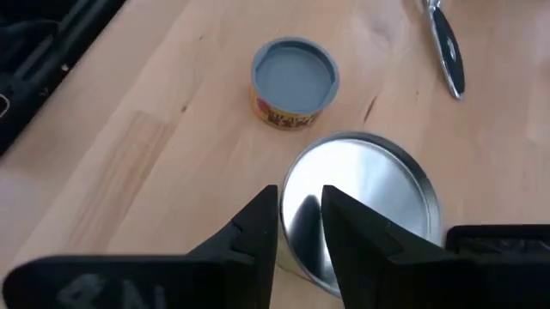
Q: Give the straight-line distance between the can located at <295, 69> and the tool tip. Use inches.
A: approx. 5.0in
